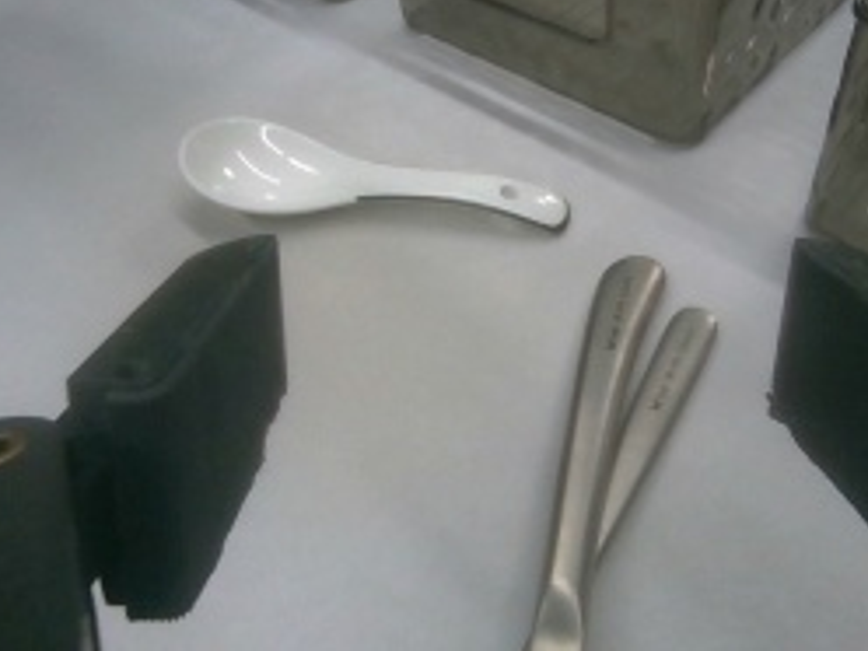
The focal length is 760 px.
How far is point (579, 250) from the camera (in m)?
0.24
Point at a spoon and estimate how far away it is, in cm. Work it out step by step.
Position in the image: (257, 169)
Edges: (179, 162), (497, 177)
Apparent size = sqrt((497 - 179)^2 + (177 - 162)^2) = 318 px
Actual size ≈ 11.0 cm
Distance from the camera = focal length * actual size / apparent size = 760 * 11.0 / 318 = 26.3 cm
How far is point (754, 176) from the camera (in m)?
0.26
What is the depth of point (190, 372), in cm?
7.0
